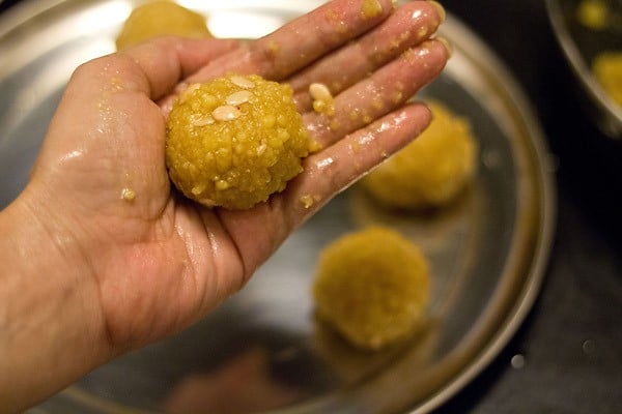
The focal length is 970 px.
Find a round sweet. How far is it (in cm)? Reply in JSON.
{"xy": [234, 141], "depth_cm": 30.0}
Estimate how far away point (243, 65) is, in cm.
33.9
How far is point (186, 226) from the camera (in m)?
0.321
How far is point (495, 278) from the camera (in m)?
0.394
